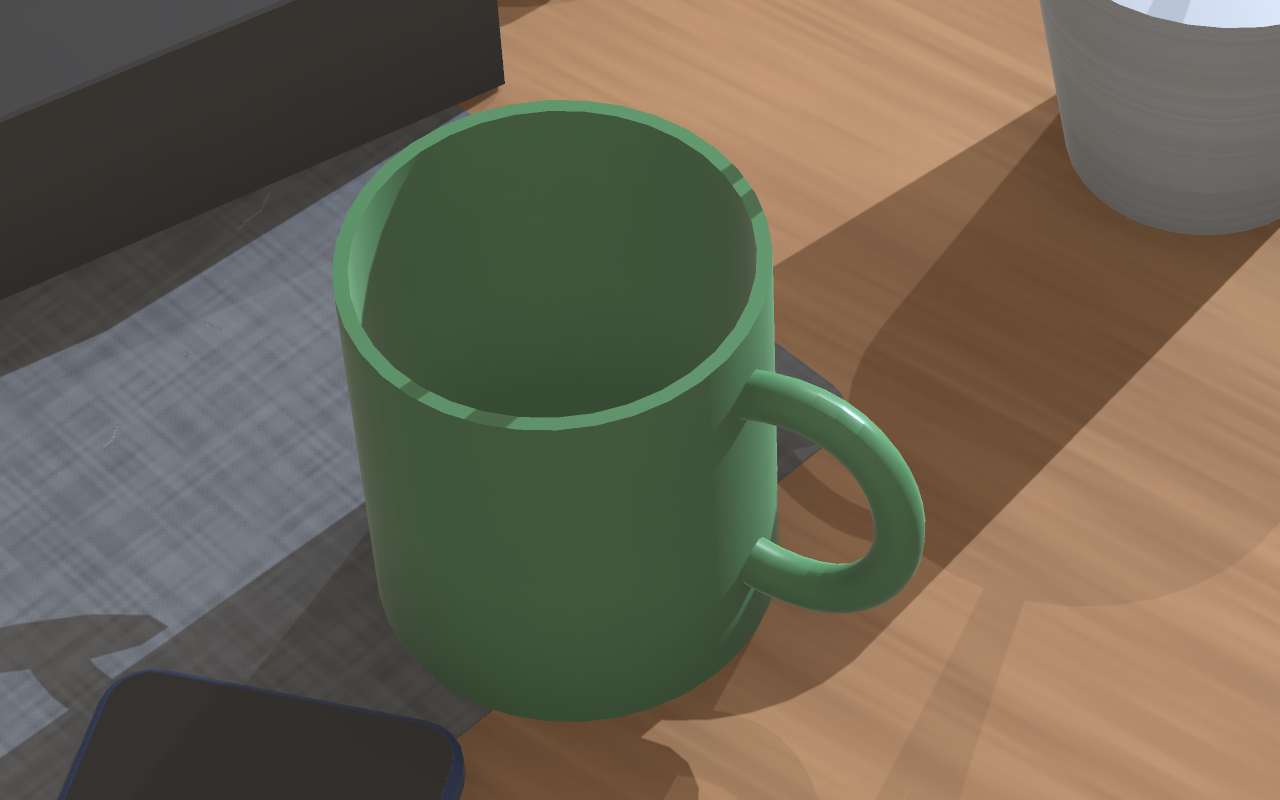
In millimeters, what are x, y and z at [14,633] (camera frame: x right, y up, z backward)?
(-129, -48, -824)

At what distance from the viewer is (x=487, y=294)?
2.690 ft

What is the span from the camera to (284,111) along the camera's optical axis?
886mm

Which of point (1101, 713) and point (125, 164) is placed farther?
point (125, 164)

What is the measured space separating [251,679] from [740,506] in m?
0.11

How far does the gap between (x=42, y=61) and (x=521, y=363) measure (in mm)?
122

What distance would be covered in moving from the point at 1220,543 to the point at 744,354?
133 millimetres

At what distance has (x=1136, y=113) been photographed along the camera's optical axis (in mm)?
849

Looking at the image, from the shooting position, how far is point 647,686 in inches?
31.46

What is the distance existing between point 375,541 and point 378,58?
0.447 ft

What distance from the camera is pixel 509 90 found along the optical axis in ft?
3.01

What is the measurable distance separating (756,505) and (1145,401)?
0.11 metres

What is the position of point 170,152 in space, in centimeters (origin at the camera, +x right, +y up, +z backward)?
(-10.3, 5.4, -87.6)

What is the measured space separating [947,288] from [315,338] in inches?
5.46

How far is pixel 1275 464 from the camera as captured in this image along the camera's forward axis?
0.84 metres

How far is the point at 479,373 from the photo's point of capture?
837mm

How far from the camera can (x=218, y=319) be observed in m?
0.88

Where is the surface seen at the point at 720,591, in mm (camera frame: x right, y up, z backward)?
(16, -38, -791)

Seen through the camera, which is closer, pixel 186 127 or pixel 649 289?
pixel 649 289

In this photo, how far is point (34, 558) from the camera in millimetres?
836
